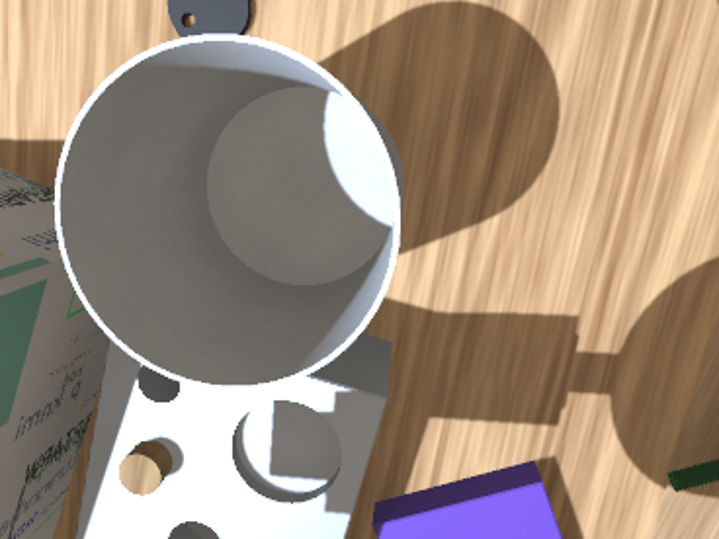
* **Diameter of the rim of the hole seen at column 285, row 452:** 1 in
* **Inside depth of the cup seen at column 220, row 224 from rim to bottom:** 3 in
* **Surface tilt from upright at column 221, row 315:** 0°
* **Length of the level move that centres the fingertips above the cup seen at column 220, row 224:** 3 in
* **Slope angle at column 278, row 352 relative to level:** 90°
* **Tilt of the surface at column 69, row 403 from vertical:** 0°
